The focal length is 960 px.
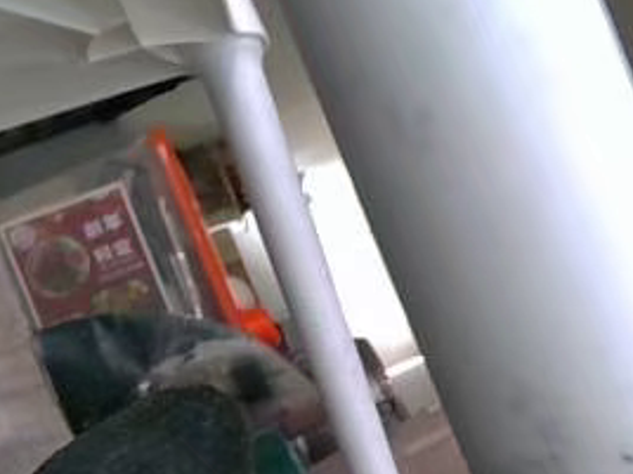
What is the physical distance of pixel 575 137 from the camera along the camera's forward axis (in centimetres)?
8.1

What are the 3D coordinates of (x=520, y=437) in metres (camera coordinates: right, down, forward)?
(0.019, 0.018, 0.086)

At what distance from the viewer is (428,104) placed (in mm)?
83

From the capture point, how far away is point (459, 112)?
0.268 ft

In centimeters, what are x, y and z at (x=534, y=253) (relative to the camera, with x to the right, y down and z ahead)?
(1.9, 0.1, 8.2)

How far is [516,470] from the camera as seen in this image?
8.7 centimetres

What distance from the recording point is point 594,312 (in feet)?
0.267

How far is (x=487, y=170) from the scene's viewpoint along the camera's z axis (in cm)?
8.2

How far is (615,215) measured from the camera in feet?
0.267

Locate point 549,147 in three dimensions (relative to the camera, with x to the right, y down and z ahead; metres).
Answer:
(0.020, -0.008, 0.081)

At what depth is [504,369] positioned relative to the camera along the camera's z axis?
85mm

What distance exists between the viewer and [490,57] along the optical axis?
3.16 inches
